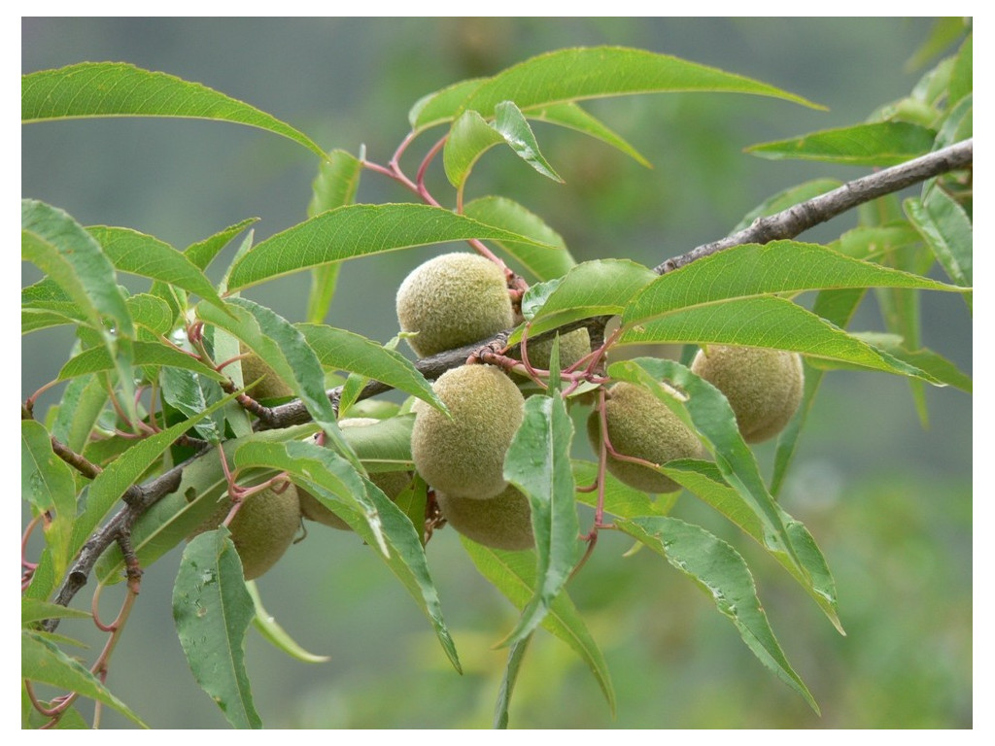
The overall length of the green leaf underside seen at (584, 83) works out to 4.0 inches.
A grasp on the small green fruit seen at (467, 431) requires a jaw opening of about 1.2 inches.
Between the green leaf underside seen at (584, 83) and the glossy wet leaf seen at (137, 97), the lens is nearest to the glossy wet leaf.
